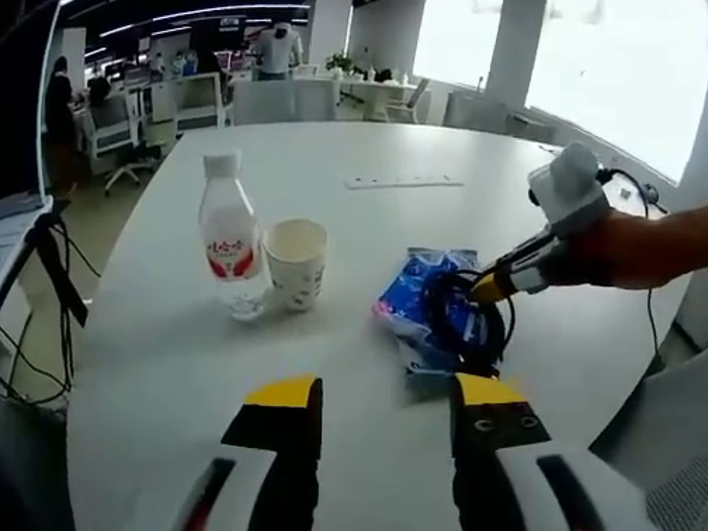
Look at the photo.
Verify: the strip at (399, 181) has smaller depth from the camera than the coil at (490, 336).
No
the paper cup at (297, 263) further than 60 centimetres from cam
No
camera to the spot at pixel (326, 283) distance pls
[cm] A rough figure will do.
About 36 centimetres
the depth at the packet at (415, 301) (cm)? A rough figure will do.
About 32 centimetres
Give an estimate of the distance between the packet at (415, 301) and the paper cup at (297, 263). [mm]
About 135 millimetres
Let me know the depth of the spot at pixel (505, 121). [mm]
About 1963 millimetres
